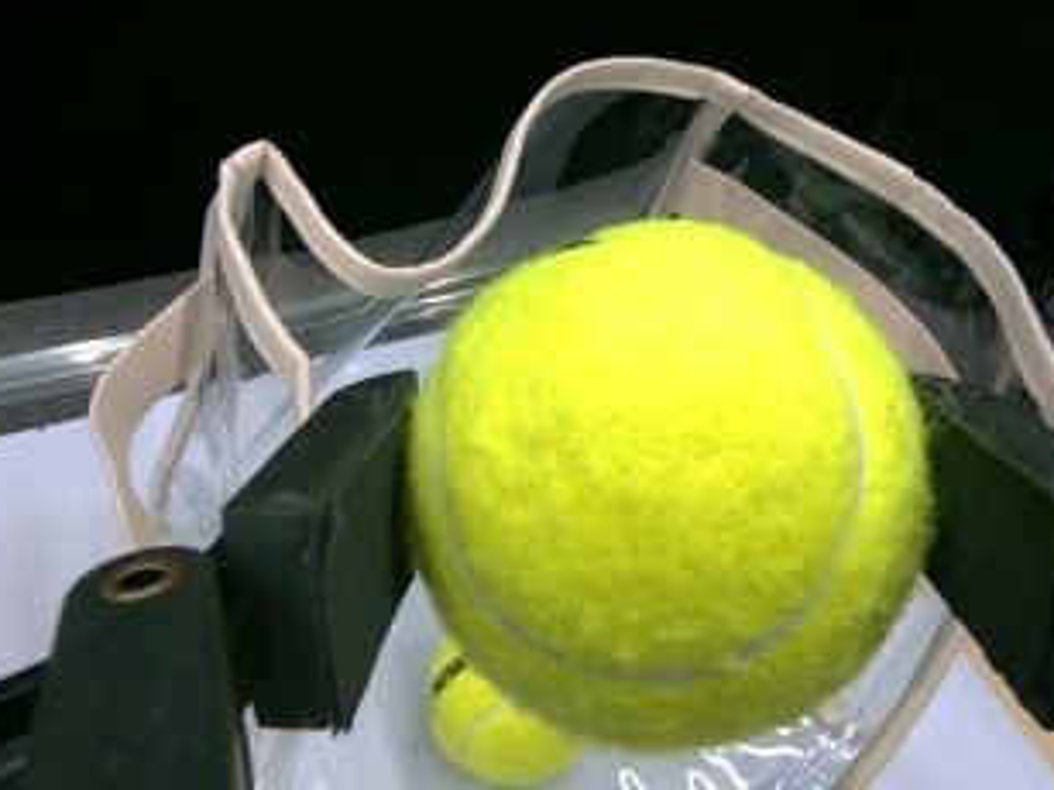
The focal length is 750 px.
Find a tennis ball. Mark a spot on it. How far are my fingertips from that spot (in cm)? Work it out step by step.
Where the fingertips would meet: at (654, 434), depth ≈ 11.2 cm
Tennis ball: at (671, 489), depth ≈ 5.9 cm
Ahead = object depth − fingertip depth = 5.9 − 11.2 = -5.3 cm
Right of the fingertips ≈ -0.3 cm
Down from the fingertips ≈ 0.0 cm
Straight-line distance = √(ahead² + right² + down²) = √((-5.3)² + (-0.3)² + 0.0²) = 5.3 cm
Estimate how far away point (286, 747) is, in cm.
29.1
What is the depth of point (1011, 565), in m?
0.073
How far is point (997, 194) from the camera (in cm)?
142.2
